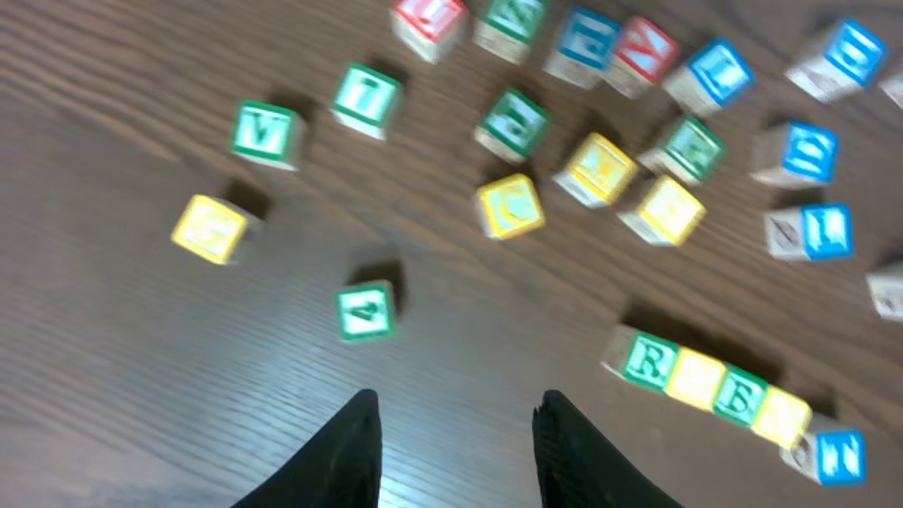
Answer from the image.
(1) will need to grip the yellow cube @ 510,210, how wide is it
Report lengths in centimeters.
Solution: Roughly 3.5 cm.
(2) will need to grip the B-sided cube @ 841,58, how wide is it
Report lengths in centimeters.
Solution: Roughly 4.1 cm.
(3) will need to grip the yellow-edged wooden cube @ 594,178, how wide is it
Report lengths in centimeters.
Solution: Roughly 3.6 cm.
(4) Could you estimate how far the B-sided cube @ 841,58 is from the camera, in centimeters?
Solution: Roughly 28.0 cm.
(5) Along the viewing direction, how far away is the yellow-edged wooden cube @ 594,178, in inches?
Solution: Roughly 10.6 in.
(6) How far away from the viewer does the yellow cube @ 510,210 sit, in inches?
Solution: Roughly 10.5 in.
